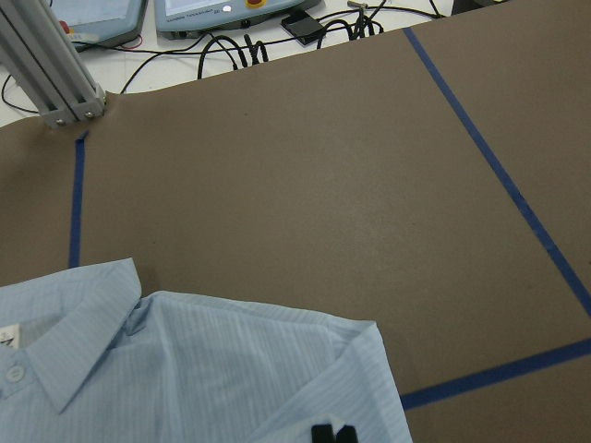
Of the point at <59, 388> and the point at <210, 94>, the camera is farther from the point at <210, 94>.
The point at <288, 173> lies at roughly 422 mm from the camera.
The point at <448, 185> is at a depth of 393 mm.
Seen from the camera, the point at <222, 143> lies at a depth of 453 mm.
